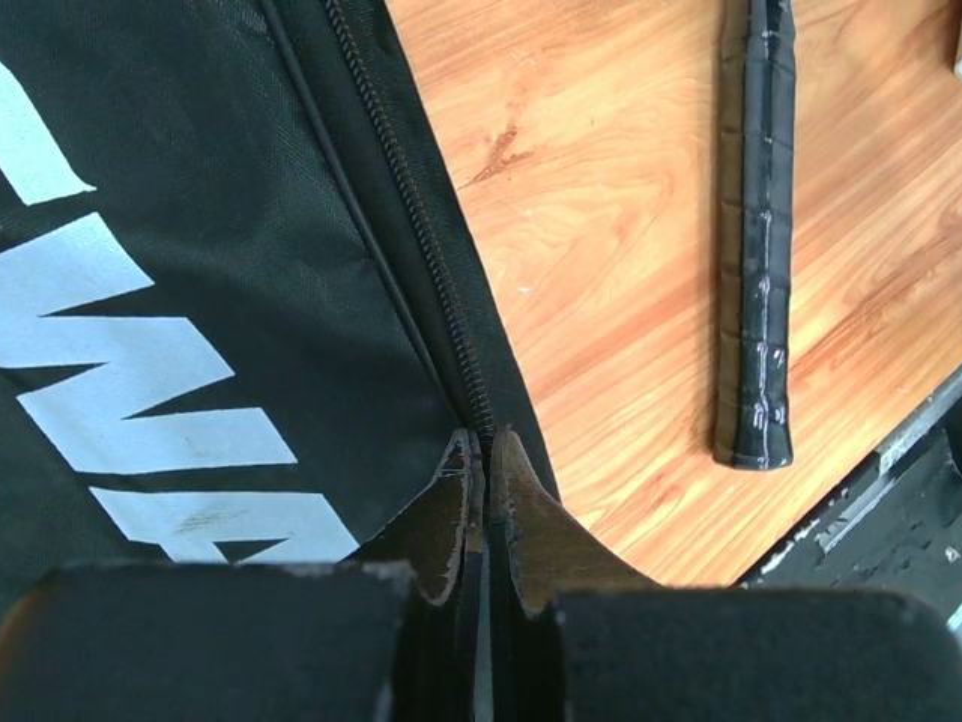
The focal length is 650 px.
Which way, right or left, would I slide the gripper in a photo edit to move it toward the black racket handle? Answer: right
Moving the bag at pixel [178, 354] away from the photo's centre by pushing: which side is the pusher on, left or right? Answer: right
